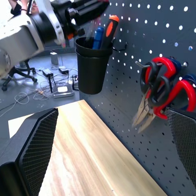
[request] Give me the depth of the blue-handled screwdriver at (97, 36). (in centimeters) Number only.
[reply] 36.6
[request] Depth of pixel (119, 91) minus depth of pixel (175, 26) in centimeters? Number only.
[reply] 20.2
[request] Please report the distance between the lens and the orange-handled at (110, 28). (in centimeters) Number only.
[reply] 35.0
[request] Please report the distance between the lens and pixel (132, 156). (in centimeters) Number only.
[reply] 45.9
